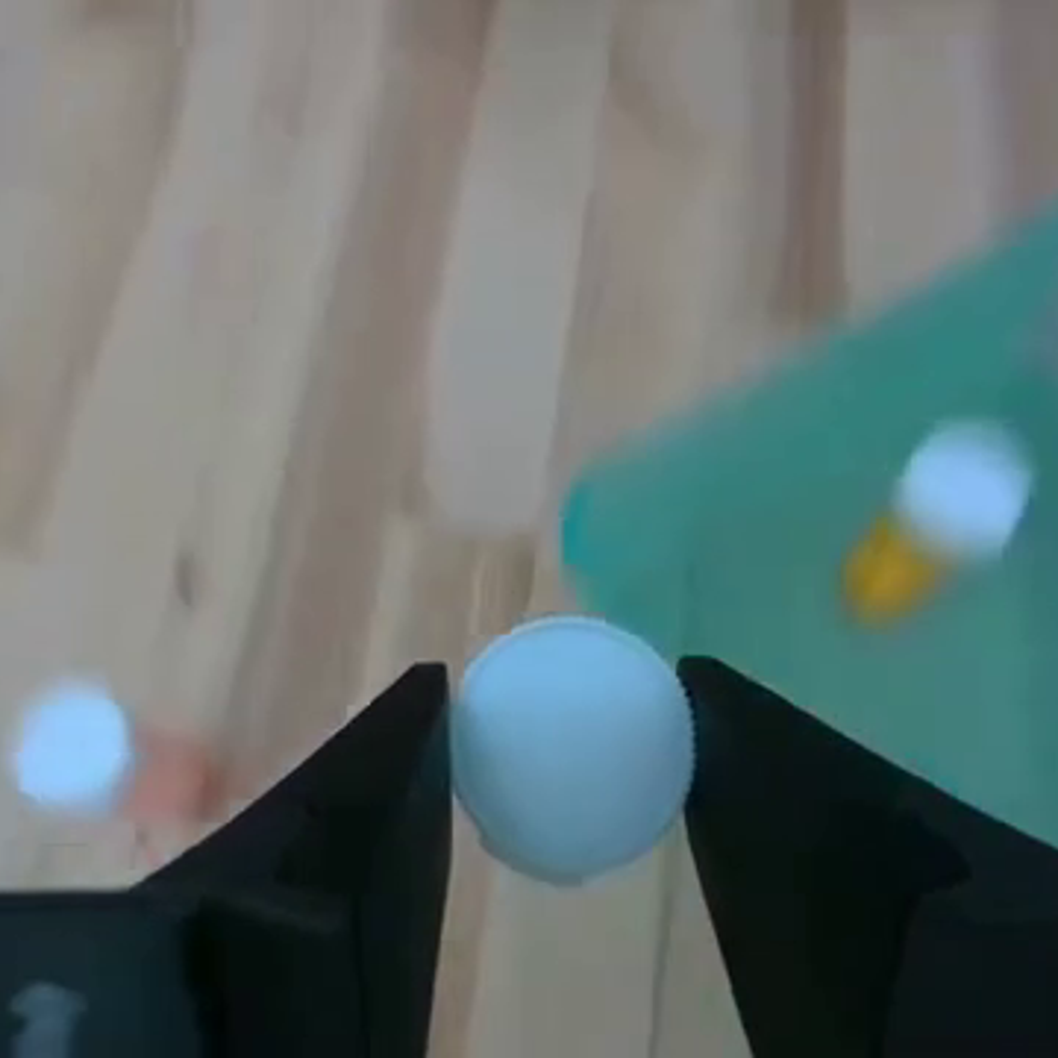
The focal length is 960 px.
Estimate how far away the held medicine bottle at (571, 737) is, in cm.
10.0
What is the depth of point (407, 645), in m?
0.27
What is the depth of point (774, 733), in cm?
8.3
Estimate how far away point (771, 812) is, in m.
0.08
